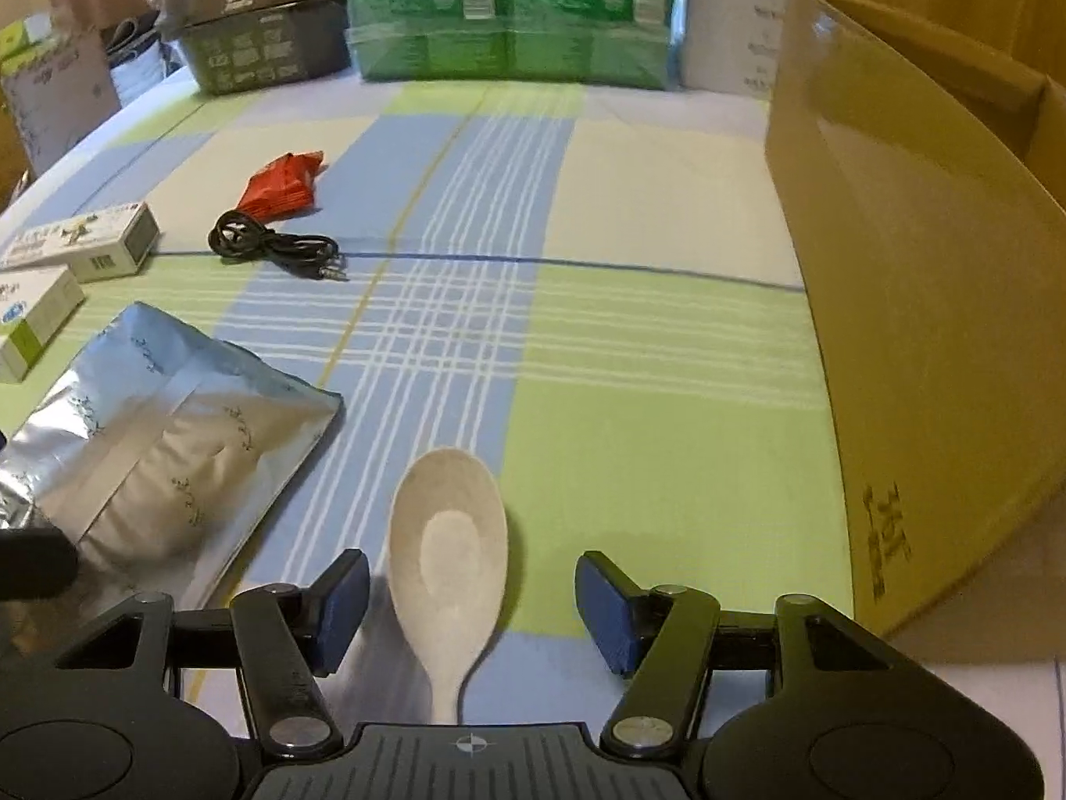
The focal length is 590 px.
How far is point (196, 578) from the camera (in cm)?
15.8
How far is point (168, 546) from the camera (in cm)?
15.1
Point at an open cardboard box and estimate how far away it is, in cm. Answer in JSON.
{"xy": [933, 319], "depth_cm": 12.1}
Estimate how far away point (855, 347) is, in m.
0.18
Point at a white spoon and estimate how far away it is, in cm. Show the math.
Pixel: (448, 554)
Endpoints: (388, 585), (506, 585)
Size in pixels = 506 - 388 = 118 px
Real size ≈ 3.2 cm
Distance from the camera = focal length × real size / size in pixels = 590 × 3.2 / 118 = 16.0 cm
